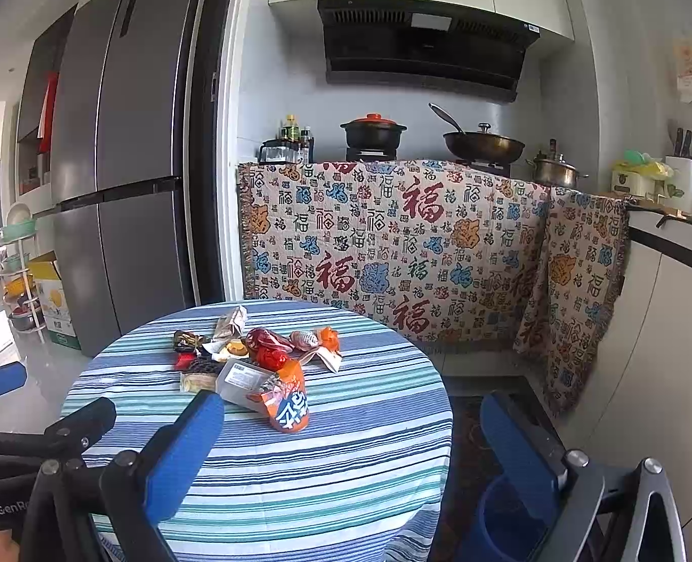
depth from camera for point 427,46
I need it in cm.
102.1
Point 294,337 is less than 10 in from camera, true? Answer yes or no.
no
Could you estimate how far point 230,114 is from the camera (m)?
0.727
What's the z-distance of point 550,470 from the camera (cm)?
5.9
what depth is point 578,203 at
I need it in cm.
64.5
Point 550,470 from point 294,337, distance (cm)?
46.8
